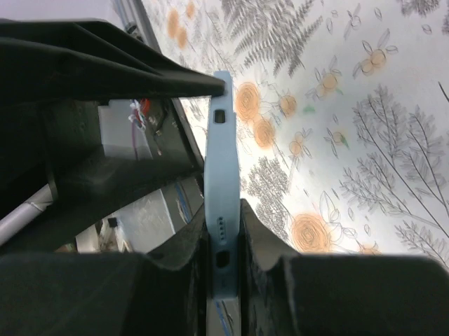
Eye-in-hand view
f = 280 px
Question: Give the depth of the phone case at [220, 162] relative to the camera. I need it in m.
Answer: 0.102

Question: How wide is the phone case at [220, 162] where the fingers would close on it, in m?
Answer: 0.013

